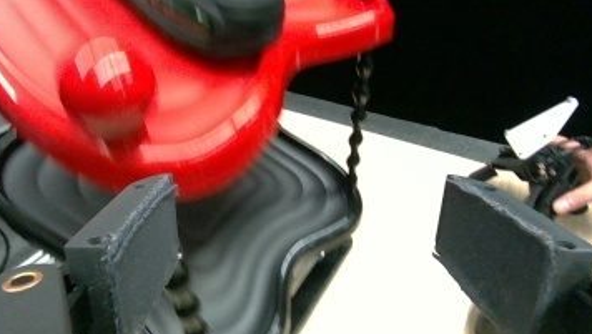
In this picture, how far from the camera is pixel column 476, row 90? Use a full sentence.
Relative to the camera, pixel column 476, row 90 sits at a depth of 1363 millimeters.
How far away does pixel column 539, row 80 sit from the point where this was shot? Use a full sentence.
The depth at pixel column 539, row 80 is 1257 millimeters.
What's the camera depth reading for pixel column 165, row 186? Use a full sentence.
The distance between the lens and pixel column 165, row 186 is 89 millimeters.
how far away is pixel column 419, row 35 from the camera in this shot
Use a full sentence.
The camera is separated from pixel column 419, row 35 by 1331 millimeters.
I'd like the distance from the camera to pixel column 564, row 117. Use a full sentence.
From where the picture was taken, pixel column 564, row 117 is about 444 millimeters away.
